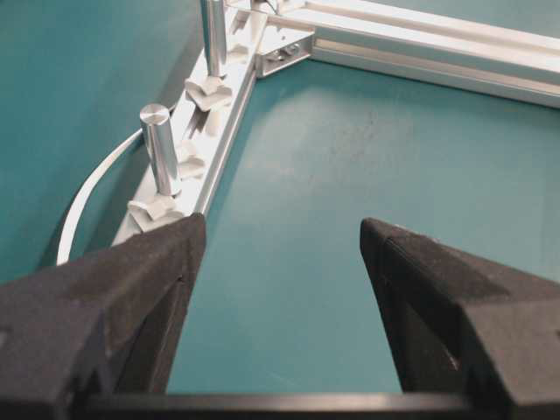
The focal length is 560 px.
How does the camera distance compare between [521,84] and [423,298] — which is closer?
[423,298]

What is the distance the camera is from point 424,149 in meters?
0.319

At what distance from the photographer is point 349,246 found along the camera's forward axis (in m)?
0.282

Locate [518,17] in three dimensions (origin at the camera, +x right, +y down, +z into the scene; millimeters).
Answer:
(174, -132, 387)

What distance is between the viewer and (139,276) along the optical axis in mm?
106

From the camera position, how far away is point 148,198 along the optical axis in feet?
0.834

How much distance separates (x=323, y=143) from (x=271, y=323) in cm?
11.2

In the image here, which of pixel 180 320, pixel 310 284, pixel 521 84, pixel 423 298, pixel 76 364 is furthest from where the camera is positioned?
pixel 521 84

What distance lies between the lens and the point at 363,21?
33.5 centimetres

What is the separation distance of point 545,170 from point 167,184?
213 mm

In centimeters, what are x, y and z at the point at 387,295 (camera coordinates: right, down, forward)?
(3.0, 2.3, 14.2)

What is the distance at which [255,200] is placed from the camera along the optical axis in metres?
0.295

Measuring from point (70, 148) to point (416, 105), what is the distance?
8.01 inches

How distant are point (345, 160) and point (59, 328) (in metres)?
0.240

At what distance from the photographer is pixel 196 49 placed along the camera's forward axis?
0.354 meters

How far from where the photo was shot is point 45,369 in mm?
89

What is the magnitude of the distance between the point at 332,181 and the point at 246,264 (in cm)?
6.9

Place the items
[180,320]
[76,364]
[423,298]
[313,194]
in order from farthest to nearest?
[313,194] → [180,320] → [423,298] → [76,364]

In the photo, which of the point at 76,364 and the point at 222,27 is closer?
the point at 76,364

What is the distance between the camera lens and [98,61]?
344mm

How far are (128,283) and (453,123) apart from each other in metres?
0.273

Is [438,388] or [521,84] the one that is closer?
[438,388]

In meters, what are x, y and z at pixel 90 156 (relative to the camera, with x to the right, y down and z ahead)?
(-0.098, -0.028, 0.305)
